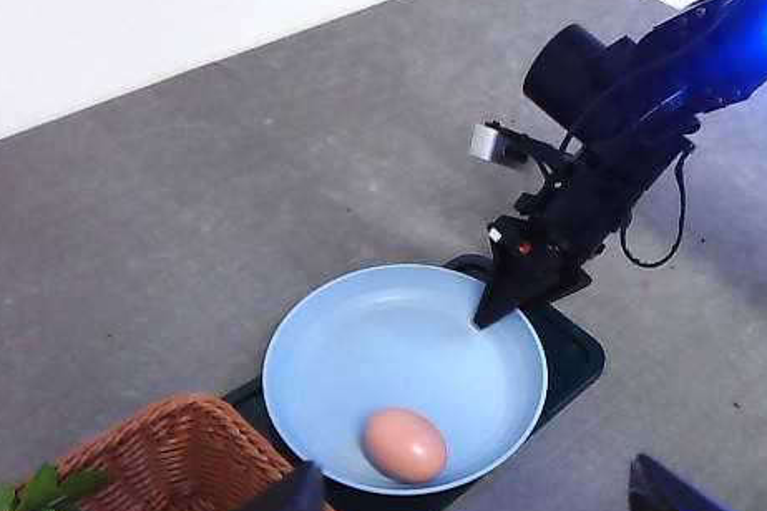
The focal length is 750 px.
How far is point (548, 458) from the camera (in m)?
0.54
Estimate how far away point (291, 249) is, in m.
0.66
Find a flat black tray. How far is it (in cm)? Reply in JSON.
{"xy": [575, 355], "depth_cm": 60.3}
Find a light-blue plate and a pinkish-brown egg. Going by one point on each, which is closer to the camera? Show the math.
Light-blue plate: pixel (385, 349), depth ~ 58.9 cm
Pinkish-brown egg: pixel (404, 443), depth ~ 49.3 cm
Compare the depths: 49.3 < 58.9
Closer to the camera: pinkish-brown egg
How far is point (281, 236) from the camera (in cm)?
67.5
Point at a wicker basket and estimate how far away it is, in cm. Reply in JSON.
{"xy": [153, 465], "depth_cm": 46.6}
